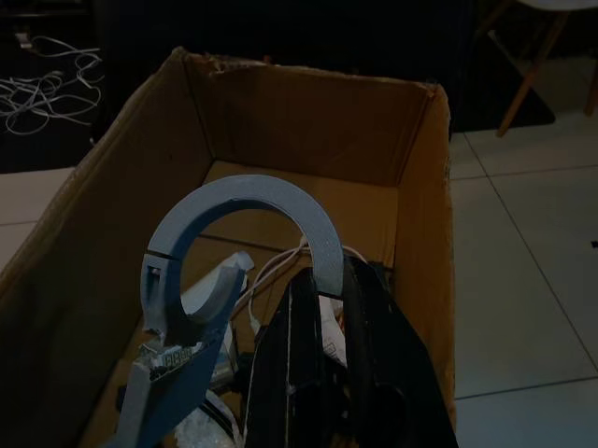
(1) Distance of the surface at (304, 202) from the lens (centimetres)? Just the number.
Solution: 10.2
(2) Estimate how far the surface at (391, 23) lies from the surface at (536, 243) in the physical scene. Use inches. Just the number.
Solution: 30.8
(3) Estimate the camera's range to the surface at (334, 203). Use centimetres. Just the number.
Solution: 48.0
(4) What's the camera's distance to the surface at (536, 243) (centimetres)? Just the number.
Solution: 92.9
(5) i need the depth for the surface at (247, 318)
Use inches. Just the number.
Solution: 15.2
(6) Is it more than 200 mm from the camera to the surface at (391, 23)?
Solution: Yes.
